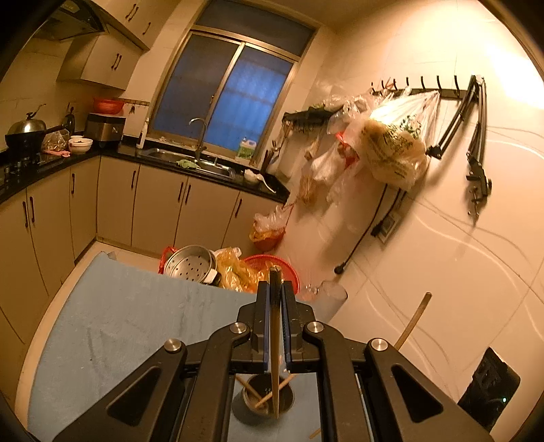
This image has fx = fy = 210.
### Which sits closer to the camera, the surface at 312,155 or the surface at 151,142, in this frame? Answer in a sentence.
I'd say the surface at 312,155.

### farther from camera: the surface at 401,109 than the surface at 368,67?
no

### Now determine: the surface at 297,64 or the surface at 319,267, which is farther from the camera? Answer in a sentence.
The surface at 297,64 is further.

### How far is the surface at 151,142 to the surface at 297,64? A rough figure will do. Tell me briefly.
About 1.52 meters, straight-line.

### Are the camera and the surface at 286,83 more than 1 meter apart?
yes

